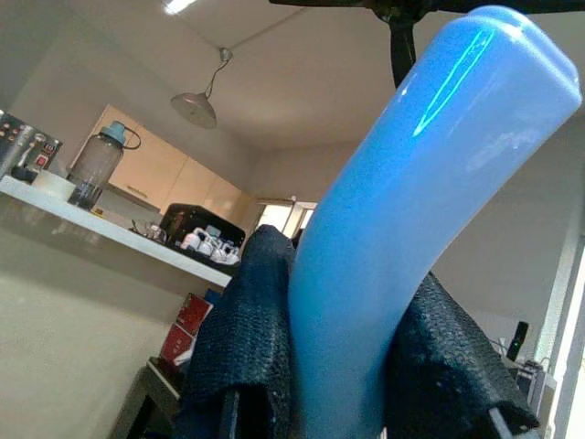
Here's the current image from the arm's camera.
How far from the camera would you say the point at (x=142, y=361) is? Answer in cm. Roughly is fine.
The camera depth at the point at (x=142, y=361) is 105 cm.
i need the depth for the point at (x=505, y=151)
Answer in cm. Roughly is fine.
The photo places the point at (x=505, y=151) at a depth of 6 cm.
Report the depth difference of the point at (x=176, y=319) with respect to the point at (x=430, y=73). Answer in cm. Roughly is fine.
Relative to the camera, the point at (x=176, y=319) is deeper than the point at (x=430, y=73) by 104 cm.
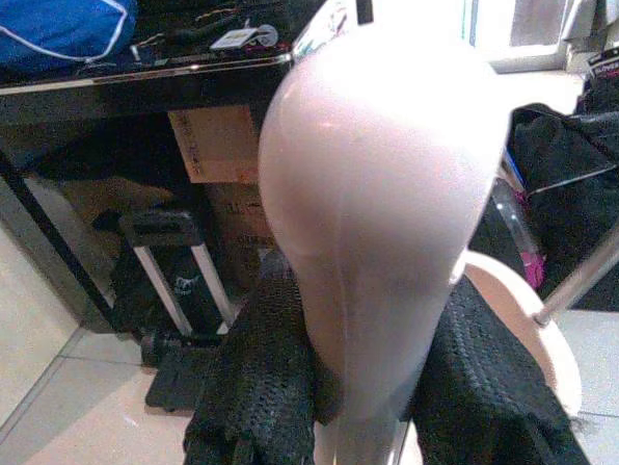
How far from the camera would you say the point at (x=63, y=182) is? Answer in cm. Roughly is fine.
The camera depth at the point at (x=63, y=182) is 99 cm.
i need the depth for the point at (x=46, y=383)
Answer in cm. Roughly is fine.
The photo places the point at (x=46, y=383) at a depth of 106 cm.
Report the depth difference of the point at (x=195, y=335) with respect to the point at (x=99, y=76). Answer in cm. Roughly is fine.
Relative to the camera, the point at (x=195, y=335) is deeper than the point at (x=99, y=76) by 32 cm.
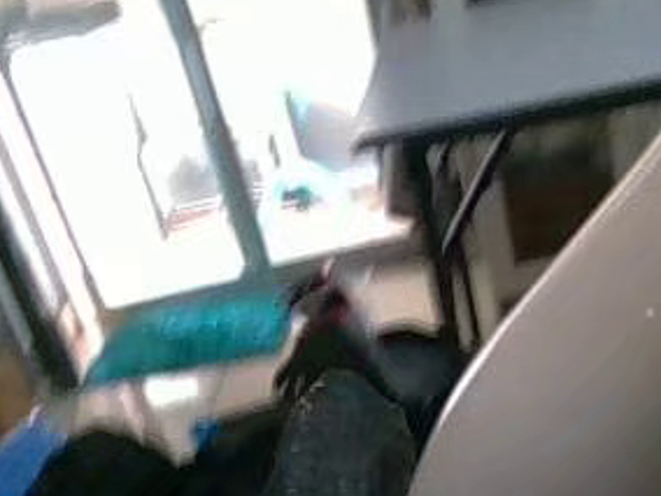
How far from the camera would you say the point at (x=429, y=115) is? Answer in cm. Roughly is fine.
The camera depth at the point at (x=429, y=115) is 100 cm.
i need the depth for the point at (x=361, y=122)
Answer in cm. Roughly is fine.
The photo places the point at (x=361, y=122) at a depth of 103 cm.
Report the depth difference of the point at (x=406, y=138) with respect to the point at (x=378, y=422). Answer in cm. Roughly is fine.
Relative to the camera, the point at (x=406, y=138) is deeper than the point at (x=378, y=422) by 89 cm.
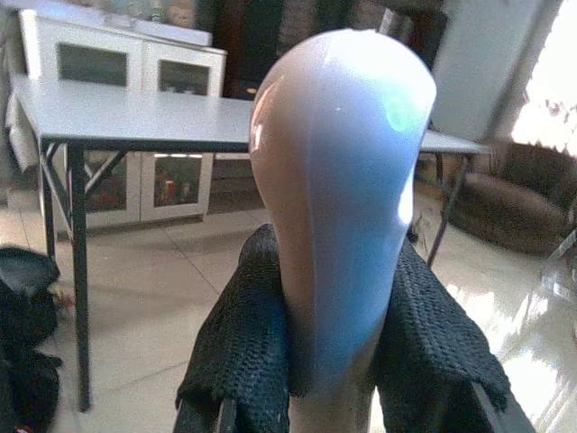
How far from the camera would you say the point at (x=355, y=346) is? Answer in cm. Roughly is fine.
The camera depth at the point at (x=355, y=346) is 6 cm.
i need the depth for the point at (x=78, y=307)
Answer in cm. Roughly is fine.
The photo places the point at (x=78, y=307) at a depth of 78 cm.
